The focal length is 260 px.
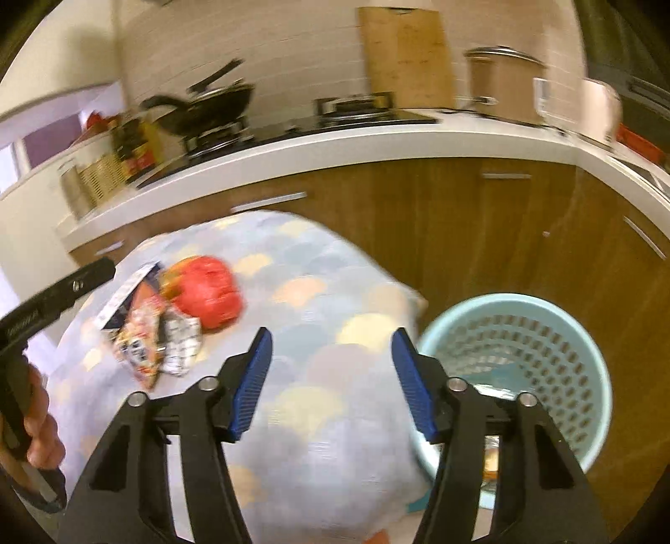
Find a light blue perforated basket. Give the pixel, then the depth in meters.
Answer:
(524, 364), 0.304 meters

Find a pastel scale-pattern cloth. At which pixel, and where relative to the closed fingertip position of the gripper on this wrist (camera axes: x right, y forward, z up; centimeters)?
(335, 335), offset (0.0, 10.1, -2.0)

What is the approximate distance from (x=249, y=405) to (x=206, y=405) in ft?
0.061

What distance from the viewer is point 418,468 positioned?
15.3 centimetres

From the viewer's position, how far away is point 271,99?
2.550 ft

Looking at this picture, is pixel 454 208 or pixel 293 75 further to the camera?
pixel 293 75

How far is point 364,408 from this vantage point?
17.5 cm

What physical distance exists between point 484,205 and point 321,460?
0.542 m

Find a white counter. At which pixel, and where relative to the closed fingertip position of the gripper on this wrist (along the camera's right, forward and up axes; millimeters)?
[335, 151], offset (2, 265, 237)

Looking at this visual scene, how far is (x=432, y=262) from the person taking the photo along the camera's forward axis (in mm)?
568

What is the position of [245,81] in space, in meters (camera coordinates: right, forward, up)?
(-0.326, 0.718, 0.706)

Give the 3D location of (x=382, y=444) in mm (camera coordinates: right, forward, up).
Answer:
(35, 152, -123)

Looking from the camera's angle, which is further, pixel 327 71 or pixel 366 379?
pixel 327 71

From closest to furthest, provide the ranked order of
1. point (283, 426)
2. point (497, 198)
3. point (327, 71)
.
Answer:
point (283, 426)
point (497, 198)
point (327, 71)

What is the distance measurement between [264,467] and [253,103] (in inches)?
40.67

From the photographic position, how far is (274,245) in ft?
1.148

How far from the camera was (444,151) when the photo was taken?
1.289 ft

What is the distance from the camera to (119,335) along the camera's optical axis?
8.85 inches

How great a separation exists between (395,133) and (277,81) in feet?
2.164

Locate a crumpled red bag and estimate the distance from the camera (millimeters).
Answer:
(207, 291), 242 millimeters

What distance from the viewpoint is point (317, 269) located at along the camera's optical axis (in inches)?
11.90
